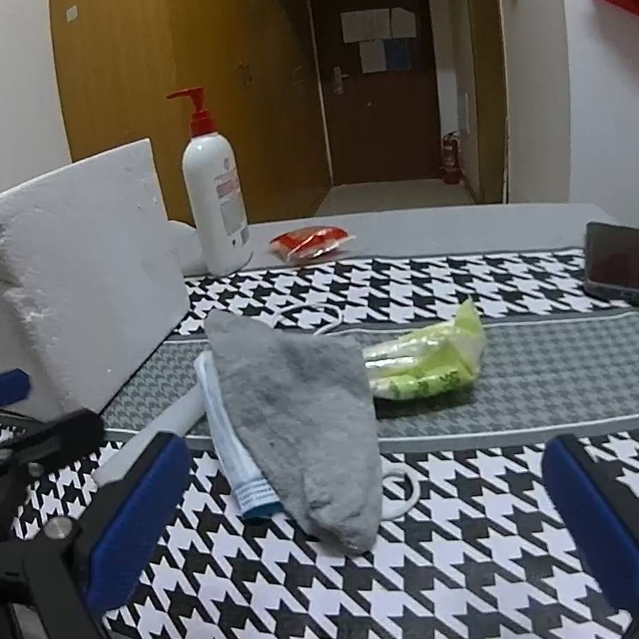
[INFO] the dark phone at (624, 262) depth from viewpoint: 33 cm
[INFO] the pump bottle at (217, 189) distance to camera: 39 cm
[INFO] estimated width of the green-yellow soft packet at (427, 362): 4 cm
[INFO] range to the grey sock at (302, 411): 21 cm
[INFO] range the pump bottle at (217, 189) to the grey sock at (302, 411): 28 cm
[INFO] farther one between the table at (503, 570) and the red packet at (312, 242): The red packet
